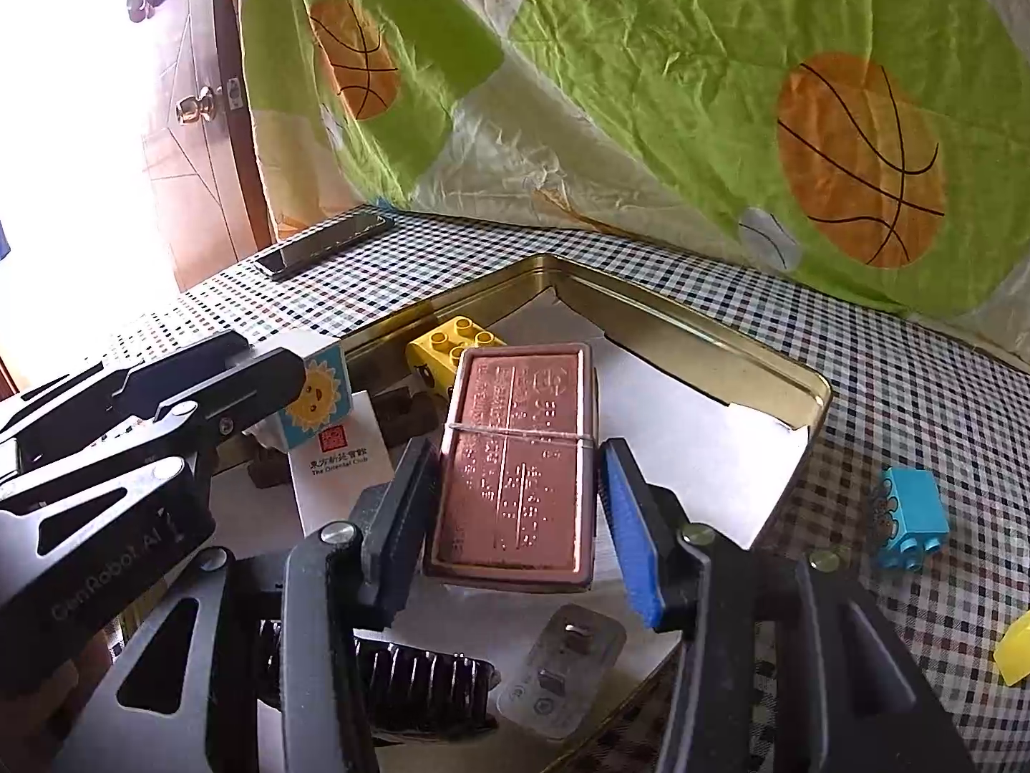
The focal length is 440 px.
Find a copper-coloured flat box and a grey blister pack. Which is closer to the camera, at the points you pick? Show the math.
Copper-coloured flat box: pixel (517, 465), depth: about 11.2 cm
Grey blister pack: pixel (563, 673), depth: about 8.6 cm
Compare the depths: 8.6 < 11.2
Closer to the camera: grey blister pack
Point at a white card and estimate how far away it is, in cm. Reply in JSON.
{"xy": [341, 472], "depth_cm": 15.4}
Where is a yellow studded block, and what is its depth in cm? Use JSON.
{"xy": [449, 347], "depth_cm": 21.4}
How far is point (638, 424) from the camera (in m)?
0.217
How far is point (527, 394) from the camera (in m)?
0.127
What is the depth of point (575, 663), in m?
0.088
